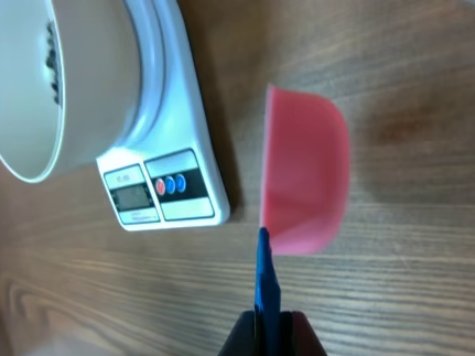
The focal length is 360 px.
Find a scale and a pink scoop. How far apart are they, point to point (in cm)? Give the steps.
Scale: at (160, 174), depth: about 29.6 cm
Pink scoop: at (306, 139), depth: about 13.2 cm
Offset in the image plane: about 10.7 cm
Depth offset = 29.6 - 13.2 = 16.4 cm
Total distance = sqrt(offset in the image plane^2 + depth offset^2) = sqrt(10.7^2 + 16.4^2) = 19.6 cm
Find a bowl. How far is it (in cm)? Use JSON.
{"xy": [28, 58], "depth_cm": 30.3}
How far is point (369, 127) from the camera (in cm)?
20.3
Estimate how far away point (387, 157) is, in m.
0.201
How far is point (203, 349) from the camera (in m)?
0.354
